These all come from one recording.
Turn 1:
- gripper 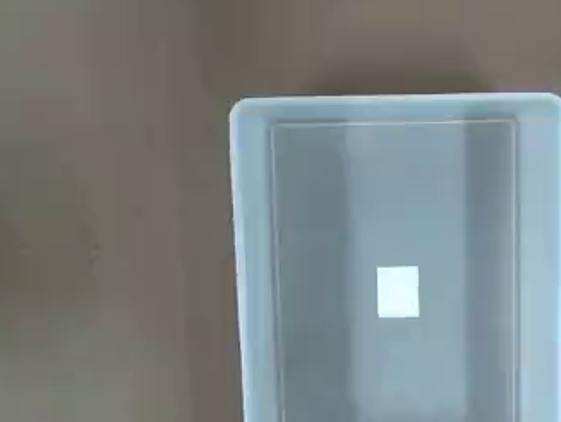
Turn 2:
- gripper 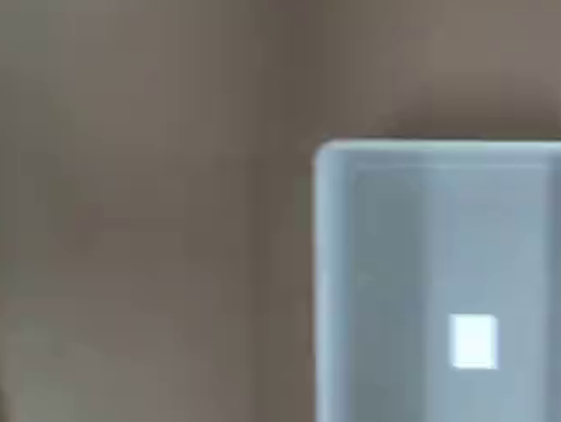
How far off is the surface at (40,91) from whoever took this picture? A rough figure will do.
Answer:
574 millimeters.
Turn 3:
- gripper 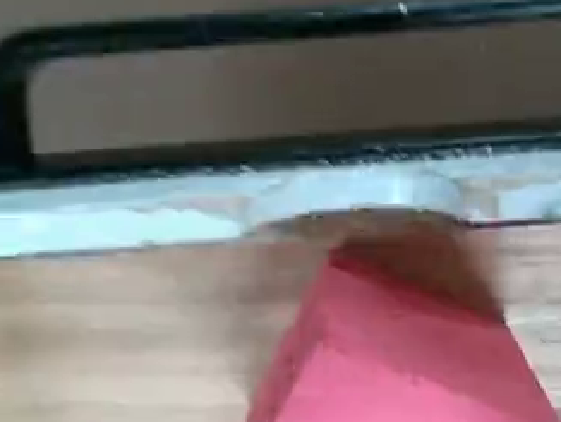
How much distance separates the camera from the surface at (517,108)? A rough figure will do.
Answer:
288 millimeters.
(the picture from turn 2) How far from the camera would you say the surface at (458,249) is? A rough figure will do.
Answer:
534 millimeters.
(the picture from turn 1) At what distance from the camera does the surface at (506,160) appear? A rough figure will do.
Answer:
550 millimeters.
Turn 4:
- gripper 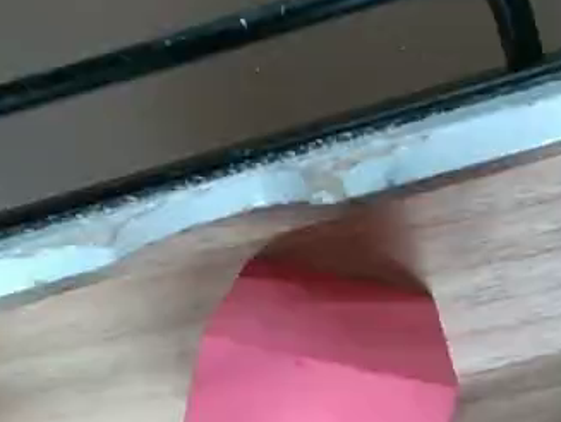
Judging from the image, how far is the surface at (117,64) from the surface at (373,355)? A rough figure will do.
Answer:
91 millimeters.
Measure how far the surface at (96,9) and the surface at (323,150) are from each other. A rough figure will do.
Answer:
204 millimeters.
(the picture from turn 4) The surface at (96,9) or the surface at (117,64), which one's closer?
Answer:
The surface at (117,64).
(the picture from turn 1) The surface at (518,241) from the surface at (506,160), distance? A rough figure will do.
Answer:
71 millimeters.
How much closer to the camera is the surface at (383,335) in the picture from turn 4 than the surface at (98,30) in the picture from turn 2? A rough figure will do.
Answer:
396 millimeters.
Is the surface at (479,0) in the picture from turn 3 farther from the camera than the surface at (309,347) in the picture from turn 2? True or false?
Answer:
False.
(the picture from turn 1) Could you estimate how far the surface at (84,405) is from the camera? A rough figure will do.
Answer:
620 millimeters.
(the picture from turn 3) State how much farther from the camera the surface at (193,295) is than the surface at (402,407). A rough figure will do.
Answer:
77 millimeters.
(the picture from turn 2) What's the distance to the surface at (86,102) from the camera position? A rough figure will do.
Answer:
569 millimeters.
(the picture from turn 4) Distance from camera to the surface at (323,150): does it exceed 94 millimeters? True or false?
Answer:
True.
